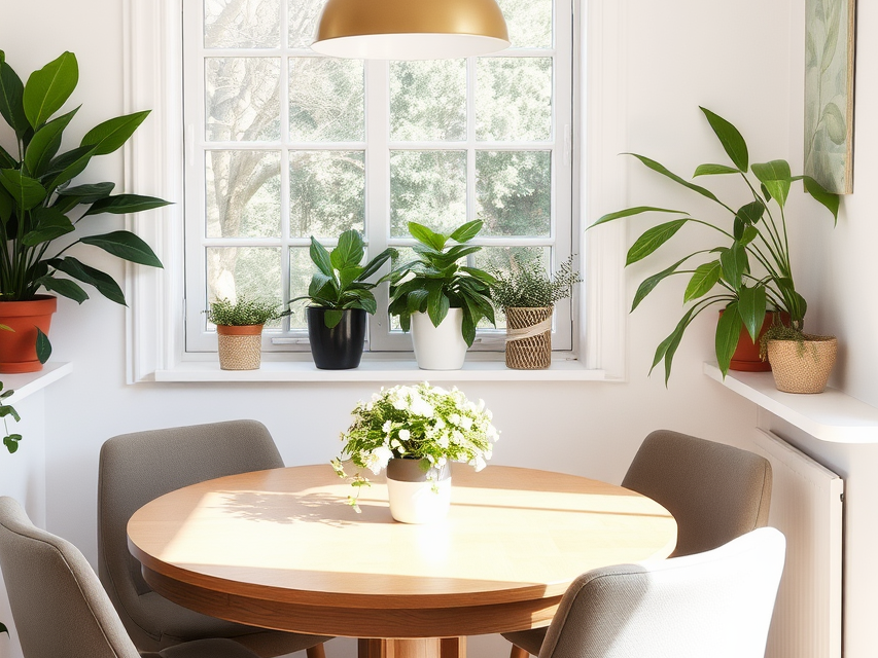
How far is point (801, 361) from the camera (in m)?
2.854
